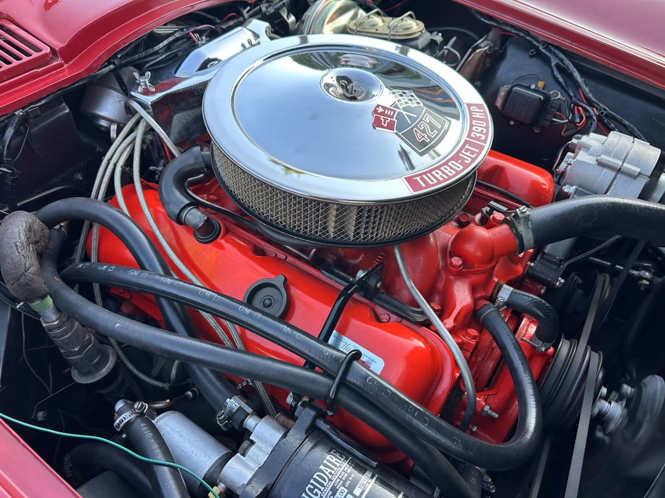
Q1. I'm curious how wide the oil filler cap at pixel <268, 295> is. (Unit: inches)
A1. 2.3

